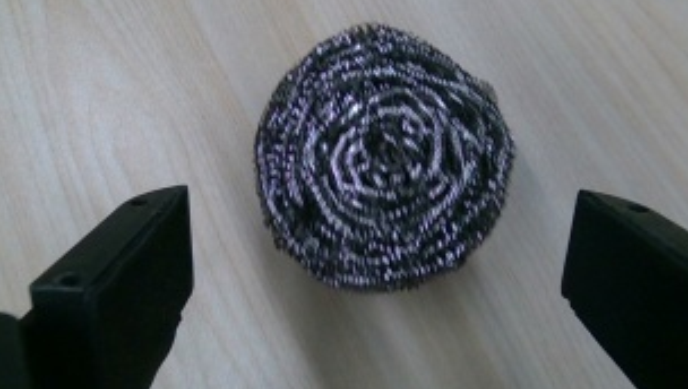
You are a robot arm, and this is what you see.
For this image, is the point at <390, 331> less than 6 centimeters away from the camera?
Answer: No.
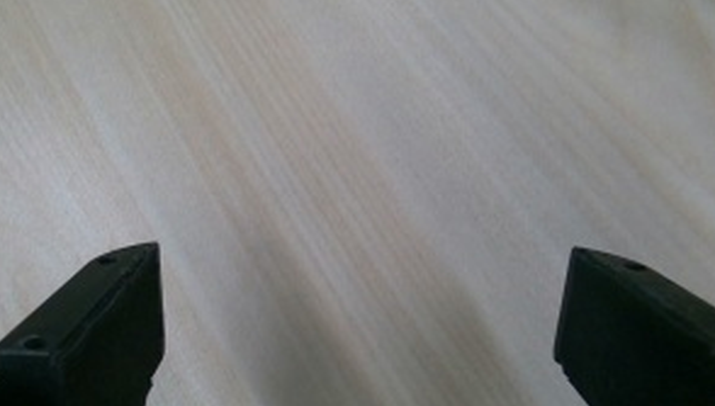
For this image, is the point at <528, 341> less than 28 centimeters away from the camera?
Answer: Yes.
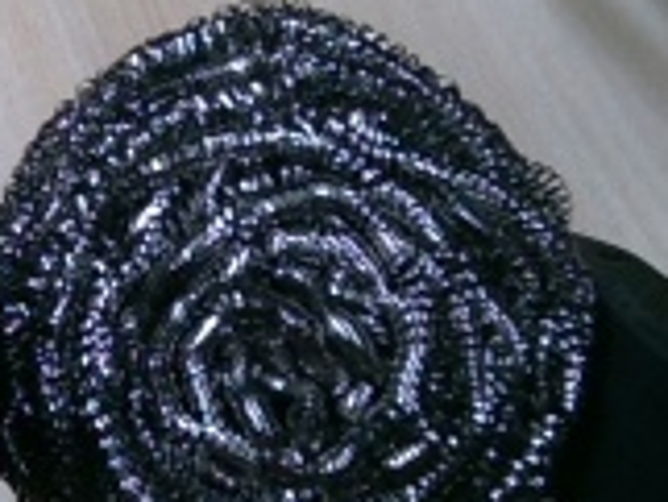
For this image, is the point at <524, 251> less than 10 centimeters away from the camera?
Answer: Yes.
